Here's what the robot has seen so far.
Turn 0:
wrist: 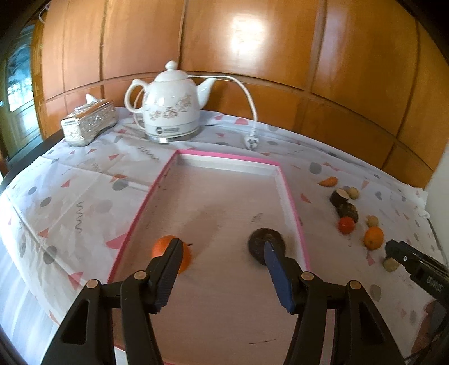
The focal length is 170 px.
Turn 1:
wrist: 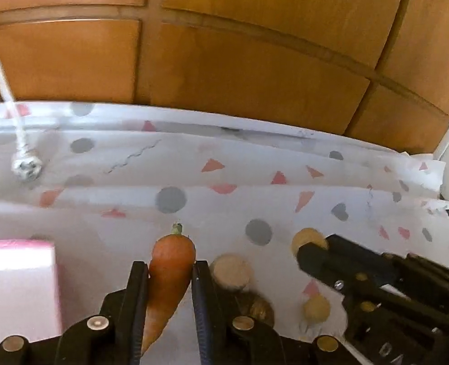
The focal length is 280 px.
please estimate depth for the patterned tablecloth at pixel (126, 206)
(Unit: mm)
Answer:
248 mm
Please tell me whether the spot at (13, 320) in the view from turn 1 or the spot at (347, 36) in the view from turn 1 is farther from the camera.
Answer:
the spot at (347, 36) in the view from turn 1
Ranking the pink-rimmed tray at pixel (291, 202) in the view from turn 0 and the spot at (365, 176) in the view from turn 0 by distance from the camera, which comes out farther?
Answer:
the spot at (365, 176) in the view from turn 0
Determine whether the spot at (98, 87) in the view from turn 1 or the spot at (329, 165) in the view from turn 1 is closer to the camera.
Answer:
the spot at (98, 87) in the view from turn 1
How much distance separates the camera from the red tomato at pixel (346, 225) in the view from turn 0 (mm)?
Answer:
219 mm
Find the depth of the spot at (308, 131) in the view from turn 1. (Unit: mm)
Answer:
437 mm
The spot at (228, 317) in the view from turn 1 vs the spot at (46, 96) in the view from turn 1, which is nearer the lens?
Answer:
the spot at (228, 317) in the view from turn 1
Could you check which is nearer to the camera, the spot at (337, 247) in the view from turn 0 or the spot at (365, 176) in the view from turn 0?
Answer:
the spot at (337, 247) in the view from turn 0
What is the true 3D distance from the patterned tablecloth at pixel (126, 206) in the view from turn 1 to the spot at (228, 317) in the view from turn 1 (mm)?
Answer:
193 mm
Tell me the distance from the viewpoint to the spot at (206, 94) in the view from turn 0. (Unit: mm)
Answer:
357 mm
